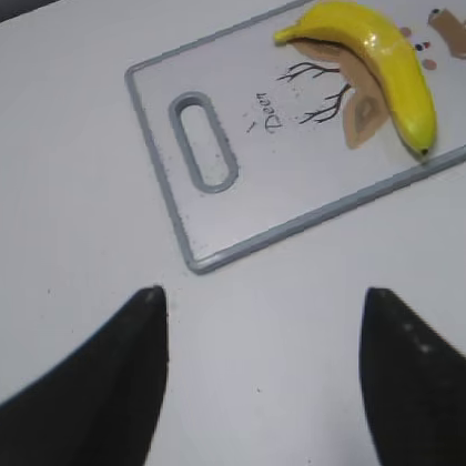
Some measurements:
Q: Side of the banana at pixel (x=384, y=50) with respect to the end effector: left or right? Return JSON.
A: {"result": "right"}
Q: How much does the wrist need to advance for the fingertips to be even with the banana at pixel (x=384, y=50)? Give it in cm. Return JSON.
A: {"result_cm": 36.3}
